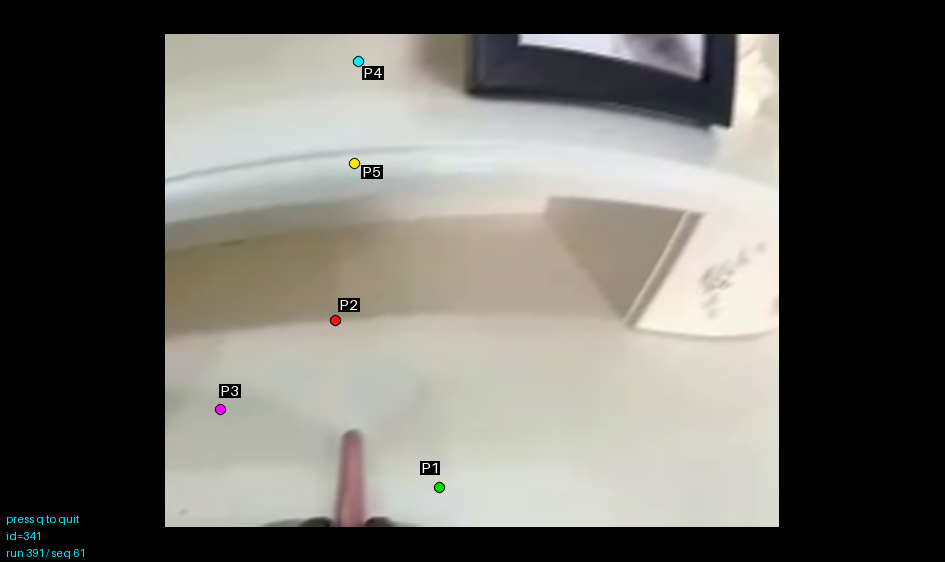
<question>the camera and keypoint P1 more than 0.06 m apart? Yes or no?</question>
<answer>yes</answer>
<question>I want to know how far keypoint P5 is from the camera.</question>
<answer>0.089 m</answer>
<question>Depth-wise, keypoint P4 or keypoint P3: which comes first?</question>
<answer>keypoint P3</answer>
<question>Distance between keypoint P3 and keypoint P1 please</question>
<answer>0.100 m</answer>
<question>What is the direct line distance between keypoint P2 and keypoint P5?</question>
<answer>0.101 m</answer>
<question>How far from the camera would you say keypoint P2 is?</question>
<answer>0.168 m</answer>
